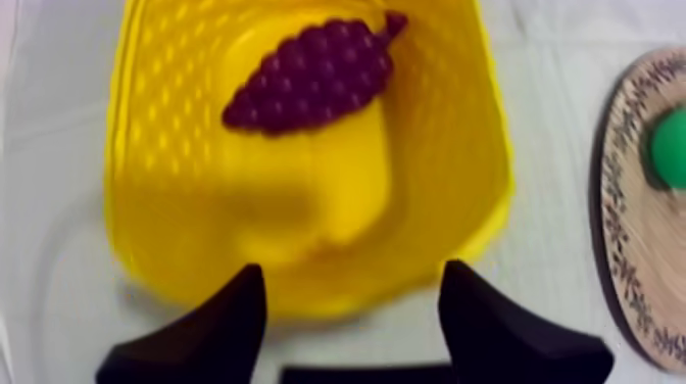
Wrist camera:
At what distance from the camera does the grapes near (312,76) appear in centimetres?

About 22.9 centimetres

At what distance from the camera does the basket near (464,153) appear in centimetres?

About 19.3 centimetres

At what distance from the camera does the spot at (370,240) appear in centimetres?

About 26.4 centimetres

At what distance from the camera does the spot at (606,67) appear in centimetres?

About 28.2 centimetres

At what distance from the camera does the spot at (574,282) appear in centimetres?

About 26.1 centimetres

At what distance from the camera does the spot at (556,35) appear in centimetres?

About 28.8 centimetres

